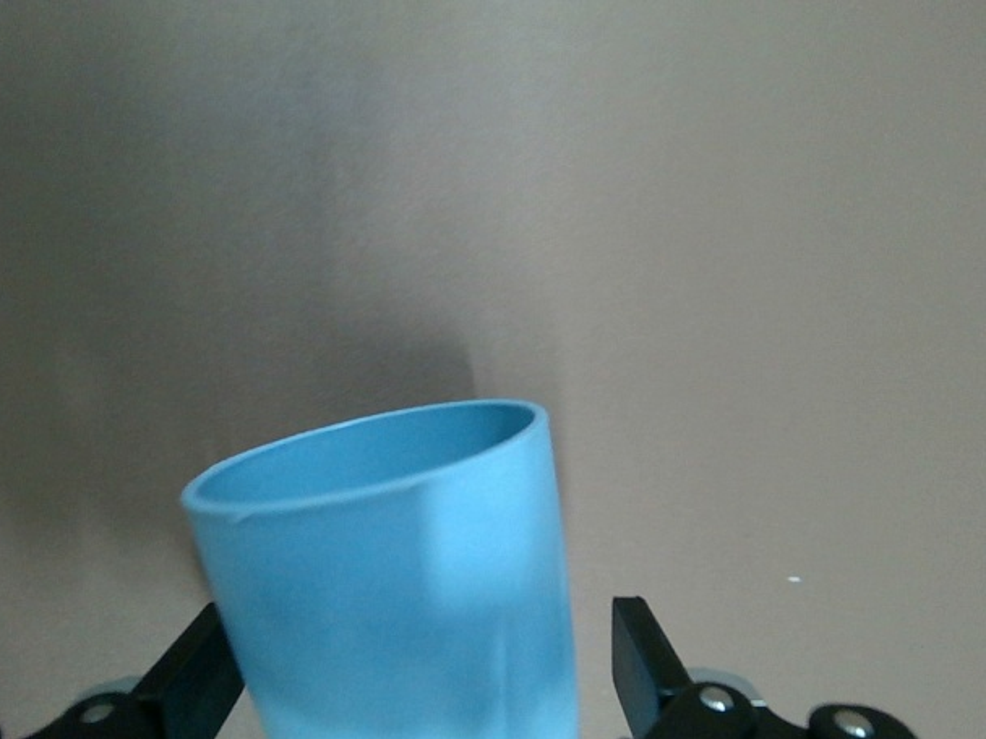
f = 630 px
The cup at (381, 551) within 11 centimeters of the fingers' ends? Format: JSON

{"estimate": true}

